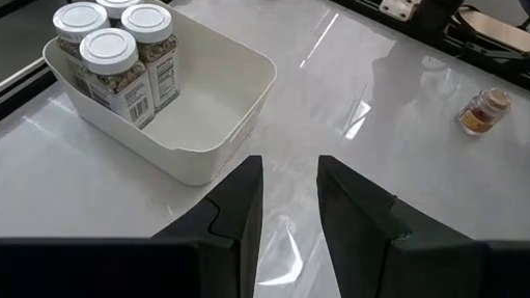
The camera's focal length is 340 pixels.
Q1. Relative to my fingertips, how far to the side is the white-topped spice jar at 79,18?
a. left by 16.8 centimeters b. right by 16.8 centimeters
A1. a.

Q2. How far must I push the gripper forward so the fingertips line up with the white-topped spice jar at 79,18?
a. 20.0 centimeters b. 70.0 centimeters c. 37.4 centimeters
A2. a.

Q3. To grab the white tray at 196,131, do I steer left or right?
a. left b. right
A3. a.

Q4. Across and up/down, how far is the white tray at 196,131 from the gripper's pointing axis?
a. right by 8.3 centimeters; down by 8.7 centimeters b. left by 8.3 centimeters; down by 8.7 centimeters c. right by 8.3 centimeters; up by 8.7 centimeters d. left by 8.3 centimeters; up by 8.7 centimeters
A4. b.

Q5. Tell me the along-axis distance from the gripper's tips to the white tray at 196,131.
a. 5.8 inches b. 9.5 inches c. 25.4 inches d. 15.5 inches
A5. b.

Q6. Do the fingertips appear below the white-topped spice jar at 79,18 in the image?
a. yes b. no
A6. a.

